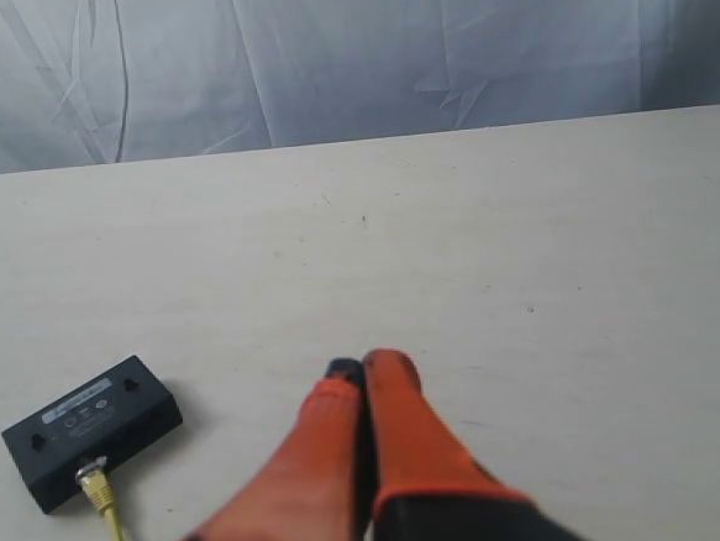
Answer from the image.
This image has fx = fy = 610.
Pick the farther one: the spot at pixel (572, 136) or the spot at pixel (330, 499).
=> the spot at pixel (572, 136)
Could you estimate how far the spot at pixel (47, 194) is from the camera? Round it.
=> 69 centimeters
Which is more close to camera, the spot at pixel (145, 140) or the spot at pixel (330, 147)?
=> the spot at pixel (330, 147)
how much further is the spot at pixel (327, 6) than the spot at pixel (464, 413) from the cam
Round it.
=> 38 centimeters
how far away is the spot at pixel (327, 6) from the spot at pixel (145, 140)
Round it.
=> 33 centimeters
